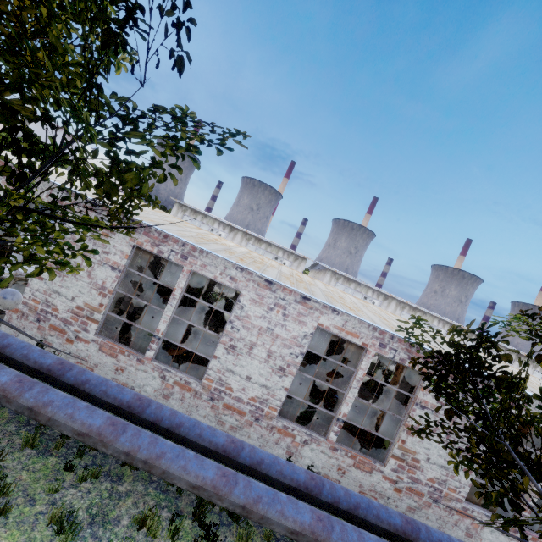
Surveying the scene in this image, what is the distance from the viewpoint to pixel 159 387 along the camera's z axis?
8.48 meters

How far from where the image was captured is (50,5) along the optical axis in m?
2.95

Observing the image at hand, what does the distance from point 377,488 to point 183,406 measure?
651 centimetres

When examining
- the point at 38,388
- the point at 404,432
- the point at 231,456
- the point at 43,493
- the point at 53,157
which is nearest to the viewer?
the point at 53,157

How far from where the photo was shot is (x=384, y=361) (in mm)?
30484

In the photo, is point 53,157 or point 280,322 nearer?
point 53,157

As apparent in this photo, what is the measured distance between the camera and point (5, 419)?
231 inches

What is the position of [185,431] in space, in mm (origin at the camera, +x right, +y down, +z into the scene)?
(-1950, 3641, 6148)

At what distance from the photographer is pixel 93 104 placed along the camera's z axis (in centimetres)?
321

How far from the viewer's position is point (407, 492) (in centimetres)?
834

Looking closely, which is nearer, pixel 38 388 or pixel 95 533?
pixel 95 533

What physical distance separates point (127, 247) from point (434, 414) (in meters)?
10.8

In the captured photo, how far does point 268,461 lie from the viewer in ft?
20.4

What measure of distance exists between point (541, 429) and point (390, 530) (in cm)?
416

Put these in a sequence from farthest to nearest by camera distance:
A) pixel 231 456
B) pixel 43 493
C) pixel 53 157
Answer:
pixel 231 456 > pixel 43 493 > pixel 53 157

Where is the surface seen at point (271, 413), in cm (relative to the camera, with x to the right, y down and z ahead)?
(1, 443, 841)

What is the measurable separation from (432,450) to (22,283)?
16010 mm

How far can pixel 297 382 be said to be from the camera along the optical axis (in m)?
15.2

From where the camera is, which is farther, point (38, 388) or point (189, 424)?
point (189, 424)

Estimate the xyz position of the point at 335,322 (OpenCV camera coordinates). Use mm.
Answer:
(2002, 1583, 8375)

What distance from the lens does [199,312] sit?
804 inches

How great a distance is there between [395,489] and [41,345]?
38.9ft

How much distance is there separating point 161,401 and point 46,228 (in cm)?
649
